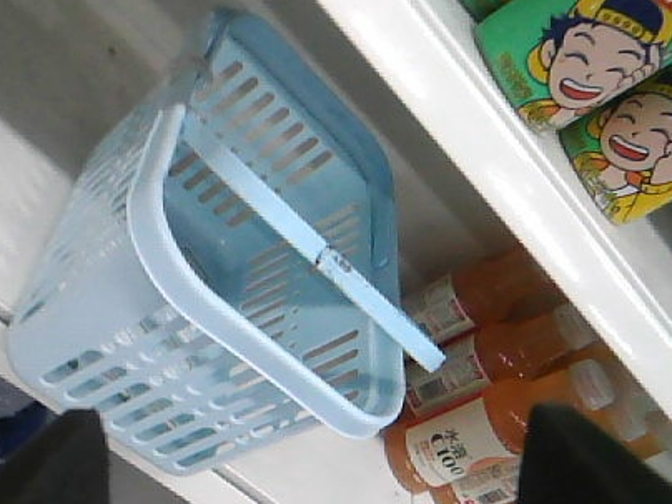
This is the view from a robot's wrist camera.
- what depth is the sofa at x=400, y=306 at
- There isn't a sofa in this view.
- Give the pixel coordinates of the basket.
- x=223, y=258
